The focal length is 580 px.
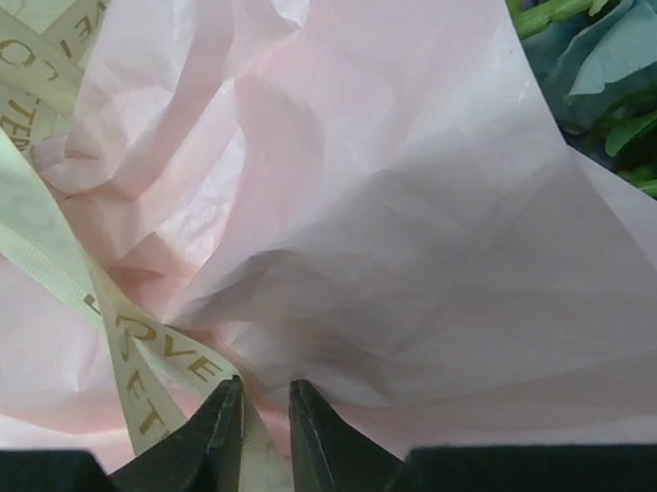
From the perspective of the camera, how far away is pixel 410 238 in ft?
0.309

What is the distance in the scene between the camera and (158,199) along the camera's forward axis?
131mm

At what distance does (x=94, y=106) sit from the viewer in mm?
128

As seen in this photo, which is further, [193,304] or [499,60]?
[193,304]

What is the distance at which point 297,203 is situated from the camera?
98 millimetres

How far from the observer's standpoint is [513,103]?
7.8cm

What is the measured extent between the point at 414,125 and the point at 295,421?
64 millimetres

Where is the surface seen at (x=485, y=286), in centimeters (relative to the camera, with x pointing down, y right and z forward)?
(0.7, 2.6, 10.0)

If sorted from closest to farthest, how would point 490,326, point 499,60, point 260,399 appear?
point 499,60 < point 490,326 < point 260,399

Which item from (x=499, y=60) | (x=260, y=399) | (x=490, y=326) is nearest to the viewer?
(x=499, y=60)

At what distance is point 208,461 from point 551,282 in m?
0.061

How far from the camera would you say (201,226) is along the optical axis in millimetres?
125

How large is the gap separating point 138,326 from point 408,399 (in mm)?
65

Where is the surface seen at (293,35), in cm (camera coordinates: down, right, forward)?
(-3.7, -0.6, 10.3)

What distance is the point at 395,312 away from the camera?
10.8cm

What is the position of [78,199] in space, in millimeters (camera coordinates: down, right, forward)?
(-11, -62, 138)

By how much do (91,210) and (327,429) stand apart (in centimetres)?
8.0

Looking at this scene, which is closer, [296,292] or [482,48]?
[482,48]

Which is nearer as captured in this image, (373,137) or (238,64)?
(373,137)

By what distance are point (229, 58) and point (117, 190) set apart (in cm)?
4.4

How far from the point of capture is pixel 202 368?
141 millimetres

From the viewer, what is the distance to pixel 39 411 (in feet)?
0.614

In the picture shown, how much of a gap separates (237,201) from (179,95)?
0.083 feet
